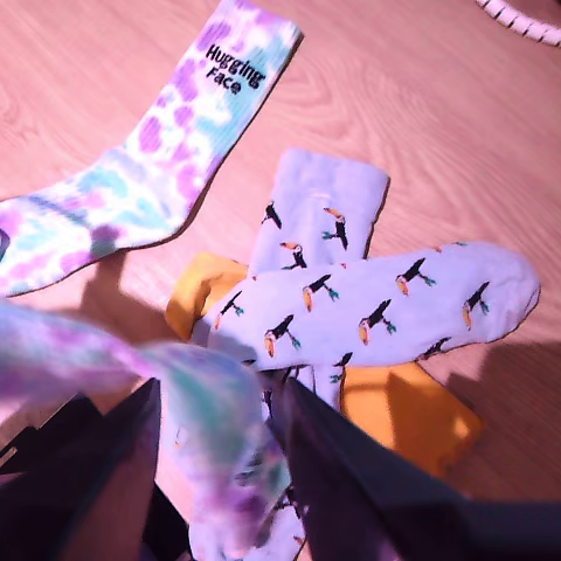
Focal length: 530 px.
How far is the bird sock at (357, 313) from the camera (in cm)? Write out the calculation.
True size ≈ 20.8 cm
Endpoints: (208, 336), (537, 286)
Size in pixels = √((537 - 208)² + (336 - 286)²) = 333 px
Distance = focal length · true size / size in pixels = 530 · 20.8 / 333 = 33.1 cm
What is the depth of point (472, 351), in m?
0.35
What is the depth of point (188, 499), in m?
0.37
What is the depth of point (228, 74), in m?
0.41
